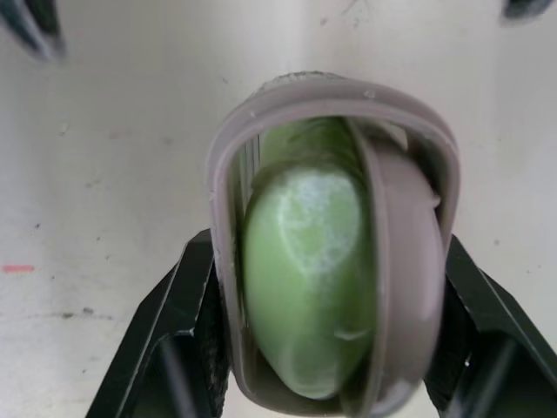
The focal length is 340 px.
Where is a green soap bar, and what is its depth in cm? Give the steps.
Position in the image: (308, 252)
Endpoints: (243, 264), (373, 255)
Size in the image = sqrt((373 - 243)^2 + (264 - 255)^2) = 130 px
Real size ≈ 2.2 cm
Depth = focal length * real size / size in the image = 340 * 2.2 / 130 = 5.8 cm
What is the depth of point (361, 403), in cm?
6.2
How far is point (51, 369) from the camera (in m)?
0.142
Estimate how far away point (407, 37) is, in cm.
13.4
